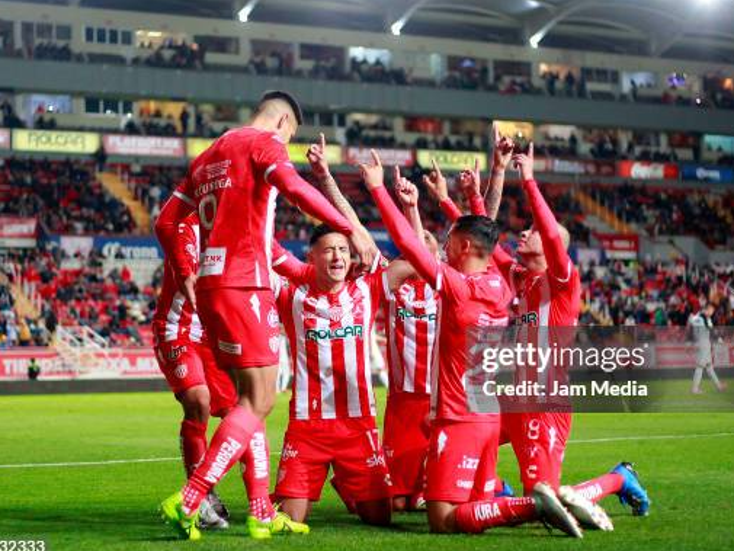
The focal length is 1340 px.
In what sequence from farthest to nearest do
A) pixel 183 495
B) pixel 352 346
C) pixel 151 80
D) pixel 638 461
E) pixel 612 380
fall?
pixel 151 80
pixel 638 461
pixel 612 380
pixel 352 346
pixel 183 495

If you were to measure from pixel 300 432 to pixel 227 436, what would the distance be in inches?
62.6

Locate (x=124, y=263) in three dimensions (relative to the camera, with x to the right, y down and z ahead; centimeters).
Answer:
(-825, -40, 4552)

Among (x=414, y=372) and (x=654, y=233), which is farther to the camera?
(x=654, y=233)

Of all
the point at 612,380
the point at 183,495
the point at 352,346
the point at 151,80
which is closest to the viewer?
the point at 183,495

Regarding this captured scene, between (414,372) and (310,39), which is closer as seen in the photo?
(414,372)

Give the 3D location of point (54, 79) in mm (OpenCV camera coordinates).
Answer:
(-12229, -7679, 52424)

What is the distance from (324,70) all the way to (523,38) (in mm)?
10907

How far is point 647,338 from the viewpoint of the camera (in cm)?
3310

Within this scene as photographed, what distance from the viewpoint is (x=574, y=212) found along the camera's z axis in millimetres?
59338

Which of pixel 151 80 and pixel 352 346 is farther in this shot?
pixel 151 80

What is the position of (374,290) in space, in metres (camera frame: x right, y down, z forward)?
(0.05, 0.10, 9.41)

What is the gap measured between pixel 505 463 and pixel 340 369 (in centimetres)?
503

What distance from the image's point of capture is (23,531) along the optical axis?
862cm

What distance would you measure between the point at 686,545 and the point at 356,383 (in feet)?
8.74

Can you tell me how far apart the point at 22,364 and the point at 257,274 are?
2786cm

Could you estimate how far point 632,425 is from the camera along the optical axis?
20.1 meters

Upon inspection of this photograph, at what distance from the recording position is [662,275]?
53438 mm

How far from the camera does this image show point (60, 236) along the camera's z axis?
45.4 meters

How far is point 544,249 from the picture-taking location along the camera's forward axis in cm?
860

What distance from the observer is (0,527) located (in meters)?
8.88

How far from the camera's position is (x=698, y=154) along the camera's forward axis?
6844 centimetres

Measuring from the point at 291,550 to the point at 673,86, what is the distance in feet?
209
